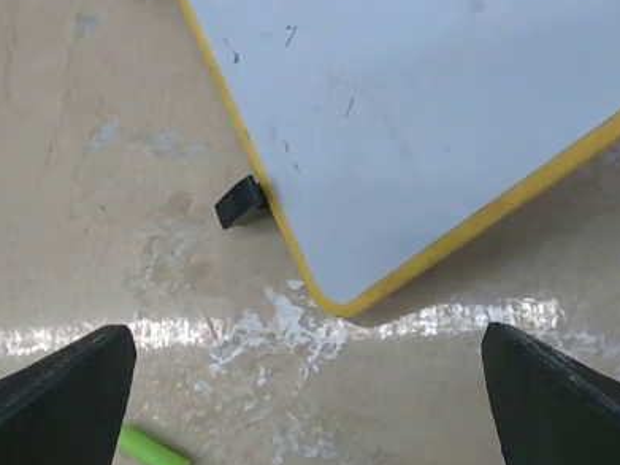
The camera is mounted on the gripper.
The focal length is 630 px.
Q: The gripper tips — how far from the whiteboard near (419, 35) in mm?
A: 120mm
